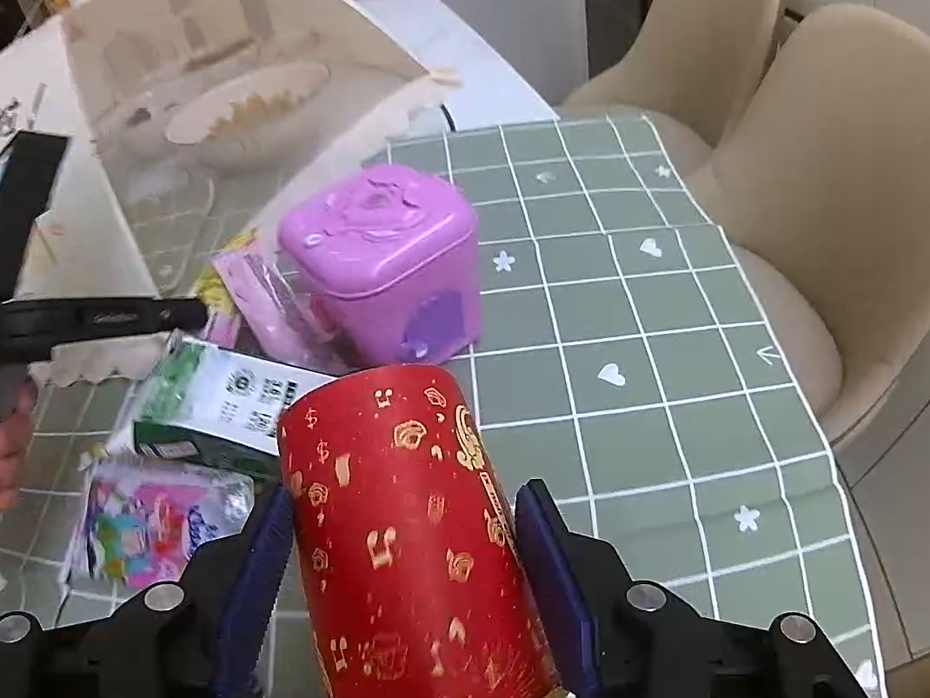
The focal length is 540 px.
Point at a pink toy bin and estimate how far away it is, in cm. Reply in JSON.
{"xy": [385, 248], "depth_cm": 22.7}
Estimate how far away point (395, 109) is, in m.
0.48
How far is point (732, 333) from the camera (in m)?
0.27
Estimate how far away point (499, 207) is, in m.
0.38
